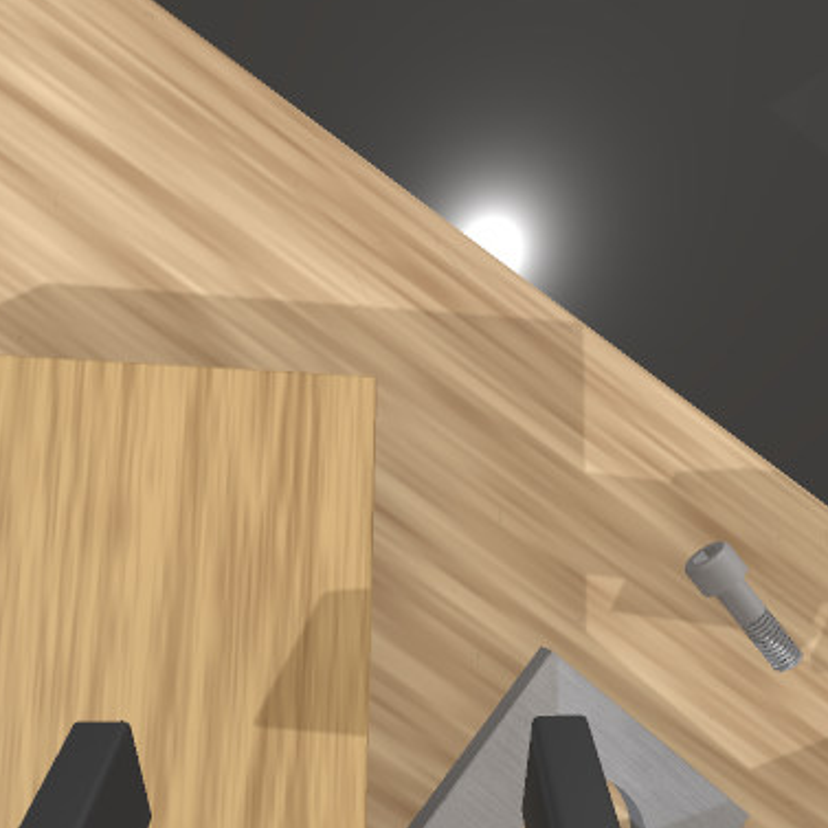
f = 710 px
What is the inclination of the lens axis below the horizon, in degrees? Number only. 76
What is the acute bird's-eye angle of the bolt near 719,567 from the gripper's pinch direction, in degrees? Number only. 51
